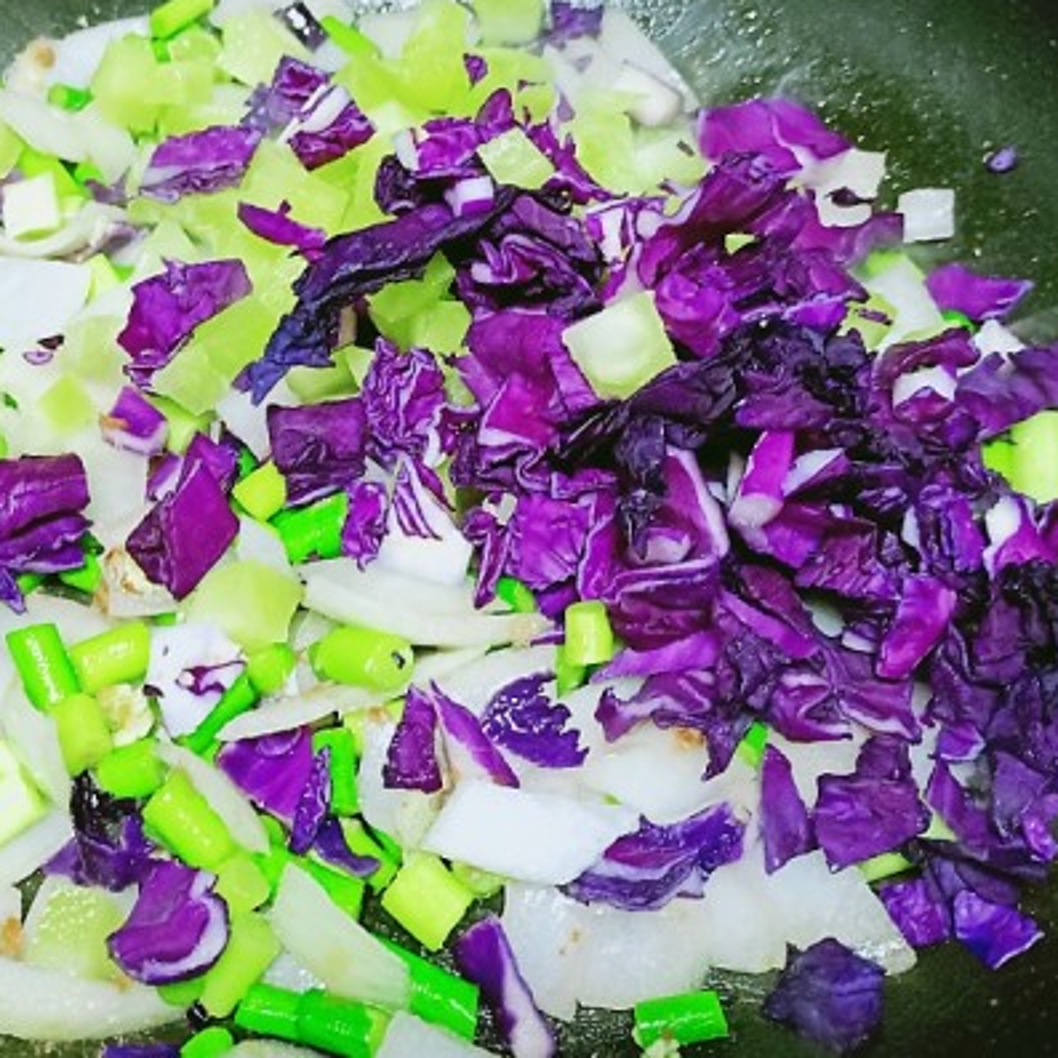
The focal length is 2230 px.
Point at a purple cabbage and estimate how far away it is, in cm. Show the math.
Position in the image: (659, 862)
Opposite edges: (568, 896), (739, 830)
Span in the image = √((739 − 568)² + (896 − 830)²) = 183 px
Real span ≈ 2.8 cm
Distance = focal length × real span ÷ span in the image = 2230 × 2.8 ÷ 183 = 34.1 cm
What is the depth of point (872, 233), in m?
0.40
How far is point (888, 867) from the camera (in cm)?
34.8
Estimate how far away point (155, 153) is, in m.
0.41
